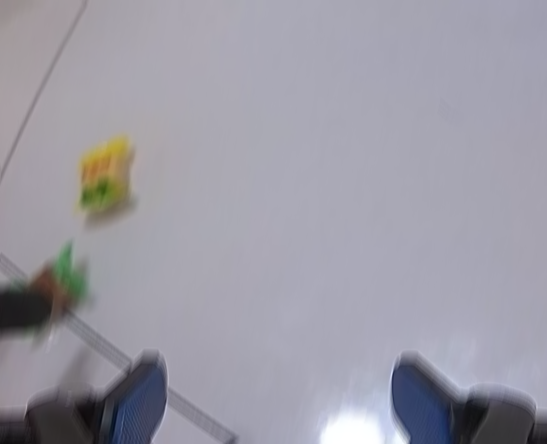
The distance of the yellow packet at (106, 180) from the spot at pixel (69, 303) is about 67 mm.
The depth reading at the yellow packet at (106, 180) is 292 mm.
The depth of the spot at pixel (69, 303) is 271 mm.
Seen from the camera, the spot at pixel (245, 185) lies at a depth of 281 mm.
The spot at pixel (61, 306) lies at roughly 268 mm from the camera.
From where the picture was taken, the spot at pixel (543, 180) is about 232 mm away.
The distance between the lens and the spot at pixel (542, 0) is 294 mm.
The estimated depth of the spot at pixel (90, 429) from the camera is 91 mm.
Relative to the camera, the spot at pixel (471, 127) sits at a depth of 259 mm.
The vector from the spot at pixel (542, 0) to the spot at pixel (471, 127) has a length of 114 mm.
